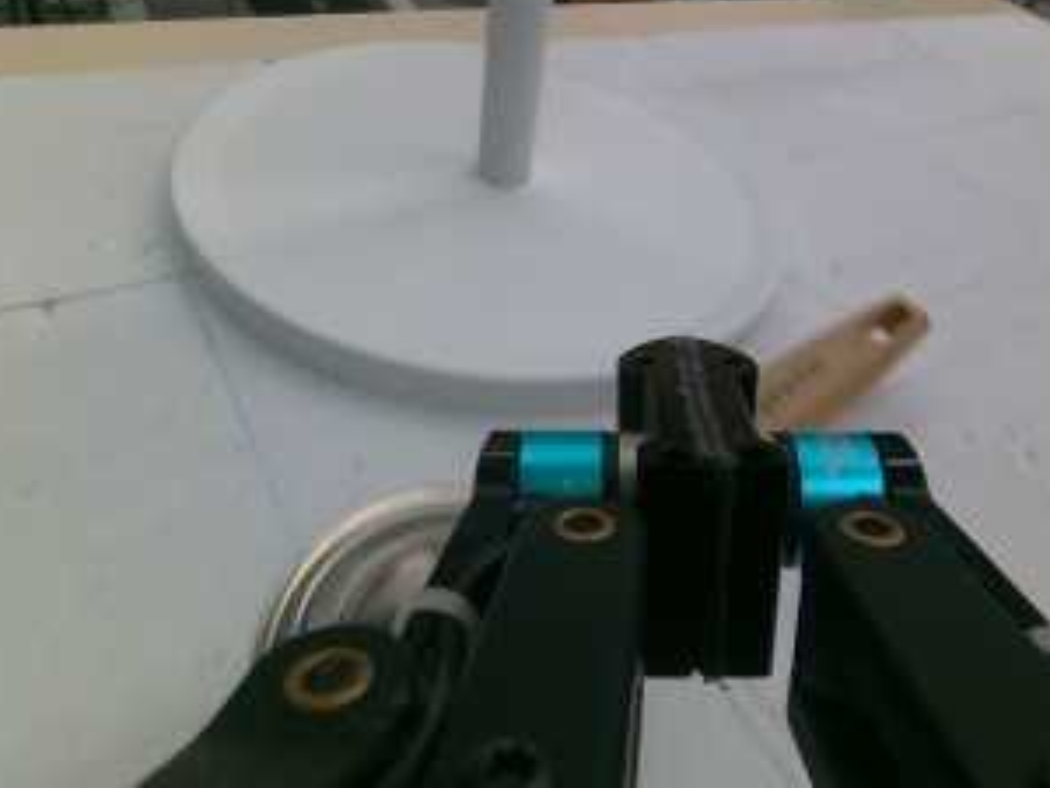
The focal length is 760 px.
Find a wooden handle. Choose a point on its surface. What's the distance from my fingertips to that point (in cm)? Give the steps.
Where the fingertips would meet: pixel (670, 417), depth: about 11.4 cm
Wooden handle: pixel (841, 358), depth: about 21.1 cm
Ahead = object depth - fingertip depth = 21.1 - 11.4 = 9.7 cm
Right of the fingertips: about 5.6 cm
Down from the fingertips: about -1.0 cm
Distance = sqrt(ahead^2 + right^2 + down^2) = sqrt(9.7^2 + 5.6^2 + (-1.0)^2) = 11.2 cm
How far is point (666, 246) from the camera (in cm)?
25.9
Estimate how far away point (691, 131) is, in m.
0.324
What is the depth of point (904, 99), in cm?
42.5
